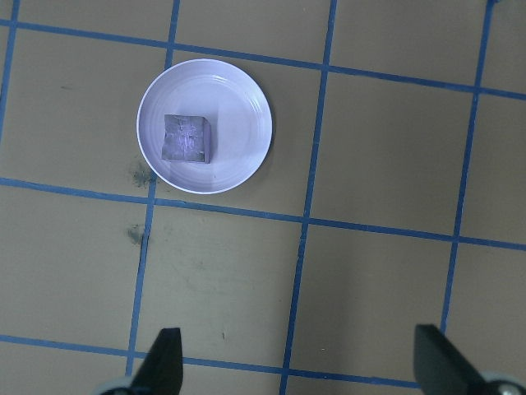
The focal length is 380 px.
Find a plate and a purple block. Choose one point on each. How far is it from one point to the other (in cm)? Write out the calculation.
Plate: pixel (209, 88), depth ≈ 58.1 cm
Purple block: pixel (186, 133), depth ≈ 52.3 cm
Offset in the image plane ≈ 8.1 cm
Depth offset = 58.1 - 52.3 = 5.8 cm
Straight-line distance = √(offset in the image plane² + depth offset²) = √(8.1² + 5.8²) = 10.0 cm
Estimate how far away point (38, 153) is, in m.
0.576
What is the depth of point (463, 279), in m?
0.601
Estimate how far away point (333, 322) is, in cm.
59.4
